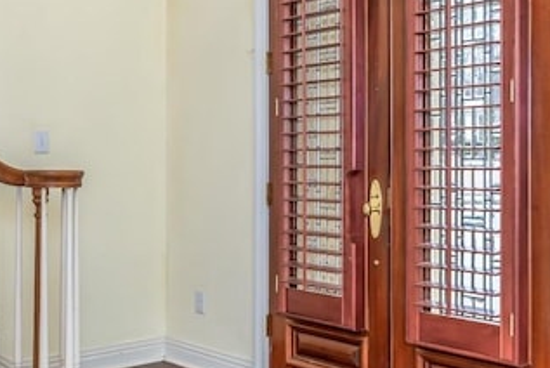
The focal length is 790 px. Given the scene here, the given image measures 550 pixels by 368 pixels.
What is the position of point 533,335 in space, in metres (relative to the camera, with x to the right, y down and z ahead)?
(0.88, 0.52, 2.74)

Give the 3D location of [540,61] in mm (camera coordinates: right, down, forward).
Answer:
(899, -416, 2707)

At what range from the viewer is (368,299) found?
3.27m

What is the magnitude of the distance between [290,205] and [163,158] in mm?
1004

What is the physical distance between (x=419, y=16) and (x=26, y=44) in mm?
1874

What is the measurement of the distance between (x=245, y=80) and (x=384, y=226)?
1103 millimetres

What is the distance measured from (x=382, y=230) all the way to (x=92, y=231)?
1582 millimetres

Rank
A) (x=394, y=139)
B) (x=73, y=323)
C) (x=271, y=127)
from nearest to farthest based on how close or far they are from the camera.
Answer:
(x=73, y=323) < (x=394, y=139) < (x=271, y=127)

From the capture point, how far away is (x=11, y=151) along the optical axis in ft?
12.1

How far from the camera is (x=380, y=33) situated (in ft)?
10.5

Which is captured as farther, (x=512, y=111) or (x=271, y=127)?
(x=271, y=127)

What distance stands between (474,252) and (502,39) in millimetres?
757

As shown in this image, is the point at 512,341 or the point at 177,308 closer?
the point at 512,341

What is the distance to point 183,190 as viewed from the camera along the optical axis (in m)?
4.21

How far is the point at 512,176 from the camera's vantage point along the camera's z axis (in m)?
2.73

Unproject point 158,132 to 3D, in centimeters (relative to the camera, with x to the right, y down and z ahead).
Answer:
(-63, -28, 427)

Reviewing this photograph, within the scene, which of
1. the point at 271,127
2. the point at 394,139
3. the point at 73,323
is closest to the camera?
the point at 73,323

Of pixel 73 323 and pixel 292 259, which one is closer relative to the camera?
pixel 73 323

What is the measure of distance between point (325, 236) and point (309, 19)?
955 millimetres

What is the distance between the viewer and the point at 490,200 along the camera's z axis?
2.81 m

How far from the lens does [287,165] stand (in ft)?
11.8

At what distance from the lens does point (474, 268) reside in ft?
9.38

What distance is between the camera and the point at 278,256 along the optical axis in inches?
144
